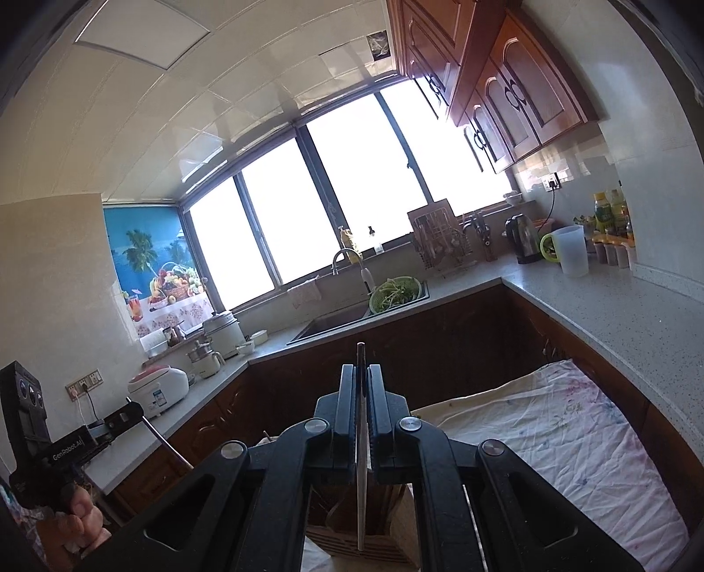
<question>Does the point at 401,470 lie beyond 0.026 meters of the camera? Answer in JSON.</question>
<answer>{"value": true}</answer>
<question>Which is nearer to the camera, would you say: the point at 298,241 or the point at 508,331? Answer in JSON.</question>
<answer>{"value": "point at 508,331"}</answer>
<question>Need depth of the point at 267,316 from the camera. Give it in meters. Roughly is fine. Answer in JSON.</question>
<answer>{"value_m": 2.0}</answer>
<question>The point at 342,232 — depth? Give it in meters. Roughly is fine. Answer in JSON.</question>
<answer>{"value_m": 1.8}</answer>
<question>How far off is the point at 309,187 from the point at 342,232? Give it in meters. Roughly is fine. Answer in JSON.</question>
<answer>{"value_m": 0.5}</answer>
